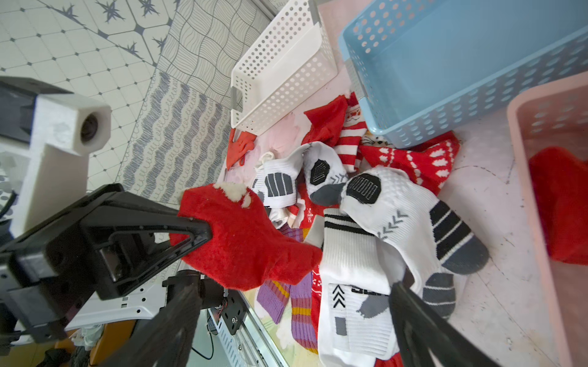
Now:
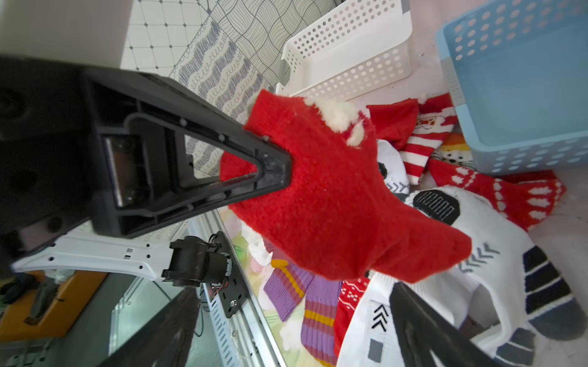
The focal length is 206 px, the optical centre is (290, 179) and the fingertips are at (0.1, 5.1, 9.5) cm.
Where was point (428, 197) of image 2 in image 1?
[357, 182]
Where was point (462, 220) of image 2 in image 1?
[382, 195]
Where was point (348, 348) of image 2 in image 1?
[323, 330]
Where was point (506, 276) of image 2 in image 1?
[414, 234]
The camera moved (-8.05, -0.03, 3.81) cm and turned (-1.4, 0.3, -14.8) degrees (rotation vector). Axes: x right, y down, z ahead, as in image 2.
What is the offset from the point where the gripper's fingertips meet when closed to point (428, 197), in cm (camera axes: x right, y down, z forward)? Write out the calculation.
Match in image 1: (357, 182)
Lens distortion: small
With the camera's turn undone = (357, 182) rotated by (1.4, -0.3, 14.8) degrees = (353, 194)
Shift in x = 353 − 428 = -75 px
Pixels from centre = 353 − 290 = 63 px
Depth = (focal length × move right − pixels from centre × move ahead) ÷ shift = (206 × (-8.05) − 63 × 3.81) ÷ (-75) = (-1658.3 − 240.03) ÷ (-75) = -1898.33 ÷ (-75) = 25.3 cm
Right of the camera ≈ 17.0 cm
Down from the camera ≈ 2.0 cm
Offset = (right, down, depth) − fingertips = (17.0, 2.0, 25.3) − (0.1, 5.1, 9.5) = (16.9, -3.1, 15.8) cm
Between the fingers? no
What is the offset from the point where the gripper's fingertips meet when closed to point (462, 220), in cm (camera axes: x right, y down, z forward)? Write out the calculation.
Match in image 1: (382, 195)
Lens distortion: small
With the camera's turn undone = (382, 195) rotated by (1.4, -0.3, 14.8) degrees = (374, 213)
Shift in x = 374 − 462 = -88 px
Pixels from centre = 374 − 290 = 84 px
Depth = (focal length × move right − pixels from centre × move ahead) ÷ shift = (206 × (-8.05) − 84 × 3.81) ÷ (-88) = (-1658.3 − 320.04) ÷ (-88) = -1978.34 ÷ (-88) = 22.5 cm
Right of the camera ≈ 18.8 cm
Down from the camera ≈ 4.2 cm
Offset = (right, down, depth) − fingertips = (18.8, 4.2, 22.5) − (0.1, 5.1, 9.5) = (18.7, -0.9, 13.0) cm
Between the fingers? no
